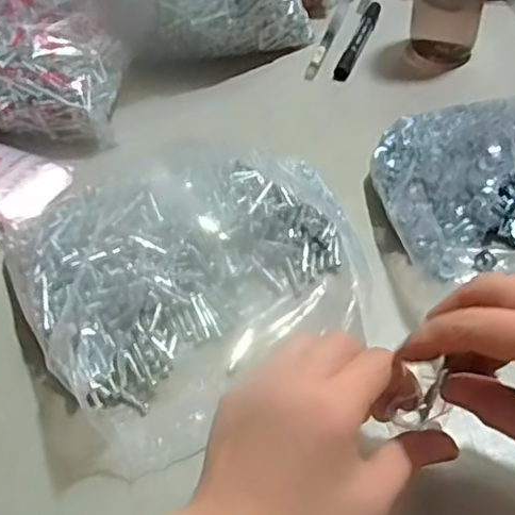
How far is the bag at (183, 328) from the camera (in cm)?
43.6
